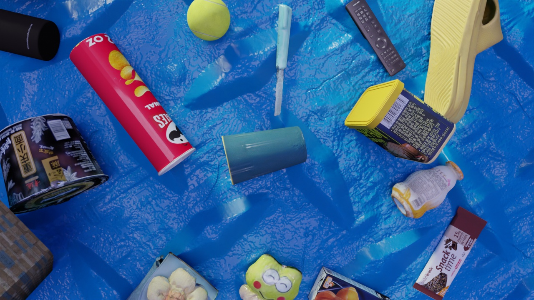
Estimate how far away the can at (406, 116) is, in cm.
56.8
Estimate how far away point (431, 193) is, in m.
0.578
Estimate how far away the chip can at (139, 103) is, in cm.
58.7
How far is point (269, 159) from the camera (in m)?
0.558
